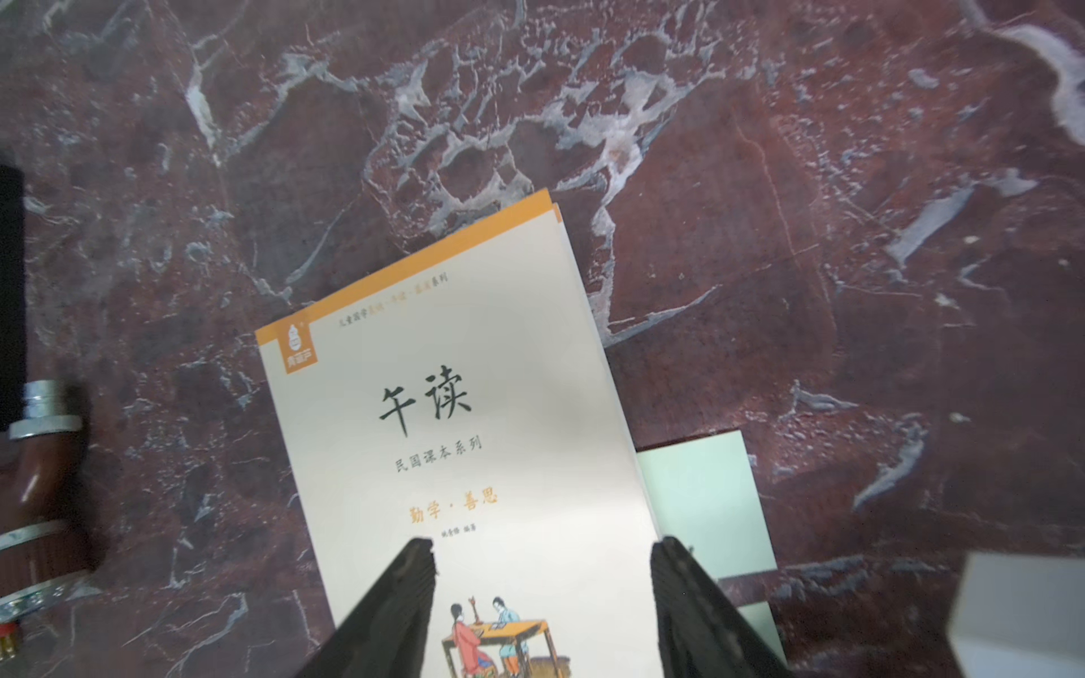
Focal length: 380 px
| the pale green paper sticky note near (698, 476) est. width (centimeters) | 4.0 |
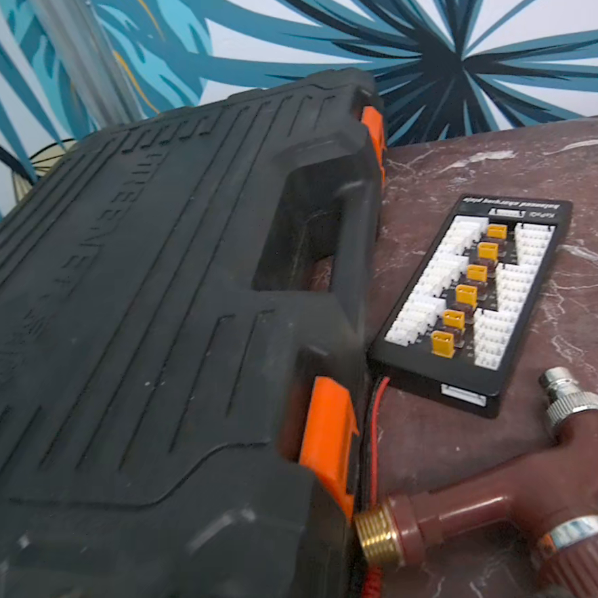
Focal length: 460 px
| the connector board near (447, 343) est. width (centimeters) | 6.4 |
